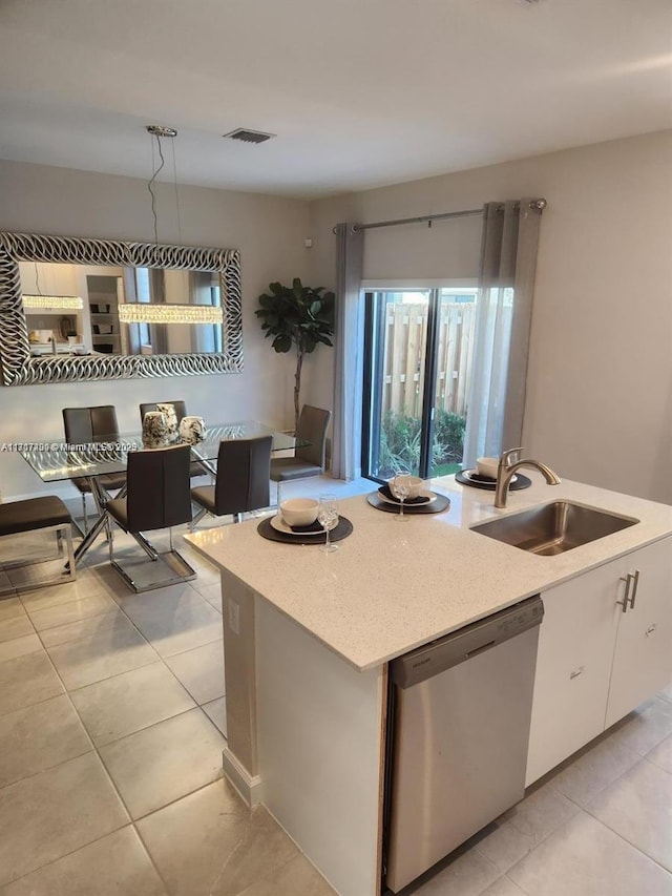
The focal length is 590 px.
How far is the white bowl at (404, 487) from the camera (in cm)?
242.4
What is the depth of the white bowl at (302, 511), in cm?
213.1
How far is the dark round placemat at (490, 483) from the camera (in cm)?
274.8
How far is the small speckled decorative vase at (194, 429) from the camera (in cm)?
422.3
